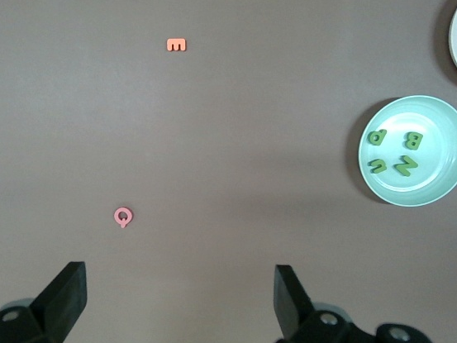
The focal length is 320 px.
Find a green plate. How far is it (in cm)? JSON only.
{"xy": [410, 151], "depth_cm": 58.3}
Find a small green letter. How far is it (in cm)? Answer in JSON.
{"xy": [375, 138], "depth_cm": 57.5}
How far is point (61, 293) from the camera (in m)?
0.12
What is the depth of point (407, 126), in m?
0.58
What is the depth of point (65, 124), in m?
0.58
